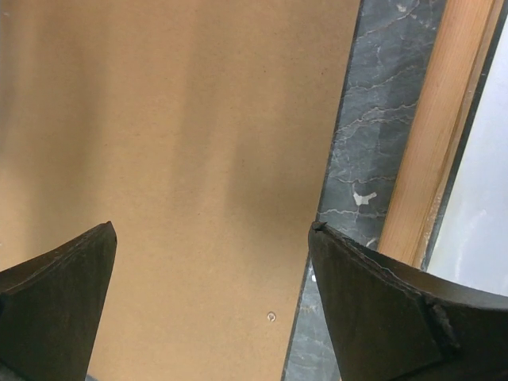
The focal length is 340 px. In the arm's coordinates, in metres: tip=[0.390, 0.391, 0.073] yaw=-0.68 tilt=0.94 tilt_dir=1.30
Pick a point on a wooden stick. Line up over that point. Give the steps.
Wooden stick: at (470, 16)
Spot straight below the gripper: (261, 215)
Offset right in the image ≈ 0.095 m
Offset up in the image ≈ 0.086 m
Image right, in the arm's axes = (cos(yaw), sin(yaw)) = (cos(-0.68), sin(-0.68)) = (0.778, -0.629)
Image up, in the arm's axes = (-sin(yaw), cos(yaw)) = (0.629, 0.778)
Move = offset right × image right + offset up × image up = 0.095 × (0.778, -0.629) + 0.086 × (0.629, 0.778) = (0.128, 0.007) m
Target = tip + move = (0.390, 0.391) + (0.128, 0.007) = (0.518, 0.398) m
Distance to move = √(0.128² + 0.007²) = 0.128 m
Lined up before moving (within 0.02 m)? 0.128 ≥ 0.02, so no
